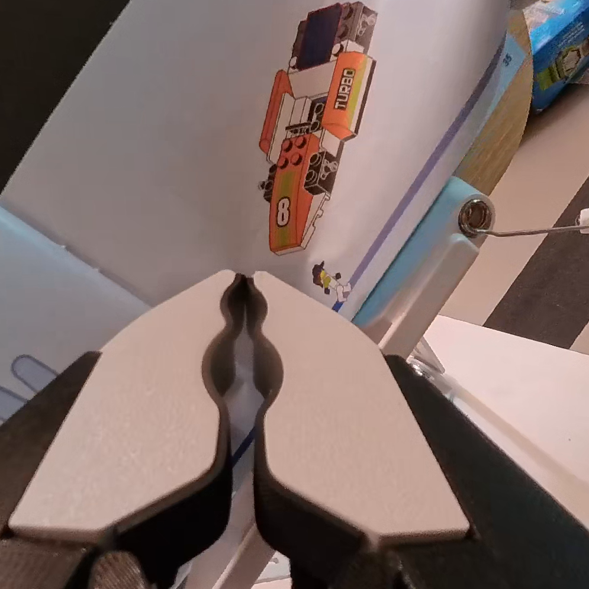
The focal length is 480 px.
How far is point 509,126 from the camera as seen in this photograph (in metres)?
0.172

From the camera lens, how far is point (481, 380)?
29.7cm

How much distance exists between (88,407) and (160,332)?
0.024 meters

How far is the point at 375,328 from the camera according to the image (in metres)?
0.146

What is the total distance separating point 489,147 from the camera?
170 millimetres

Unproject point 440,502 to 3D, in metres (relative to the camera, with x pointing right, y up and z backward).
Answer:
(0.020, -0.030, -0.069)

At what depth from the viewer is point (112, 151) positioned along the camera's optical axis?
0.122 m

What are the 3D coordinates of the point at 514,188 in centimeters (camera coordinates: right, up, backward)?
(14.8, 7.2, -35.0)

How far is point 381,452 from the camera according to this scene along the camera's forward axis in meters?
0.076

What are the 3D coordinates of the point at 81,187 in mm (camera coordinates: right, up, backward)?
(-56, 28, -120)

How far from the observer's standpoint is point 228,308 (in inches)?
4.38

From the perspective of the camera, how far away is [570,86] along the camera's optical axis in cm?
36.4

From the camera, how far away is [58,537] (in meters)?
0.058
